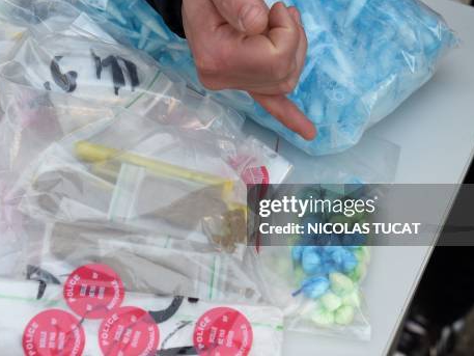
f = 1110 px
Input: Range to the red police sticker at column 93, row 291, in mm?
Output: Around 833 millimetres
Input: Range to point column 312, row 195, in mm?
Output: Around 934 millimetres
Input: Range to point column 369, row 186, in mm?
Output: Around 954 millimetres
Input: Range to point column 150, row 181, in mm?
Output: Around 868 millimetres
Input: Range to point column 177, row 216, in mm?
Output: Around 858 millimetres
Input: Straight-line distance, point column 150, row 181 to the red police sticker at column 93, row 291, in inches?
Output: Around 3.9 inches
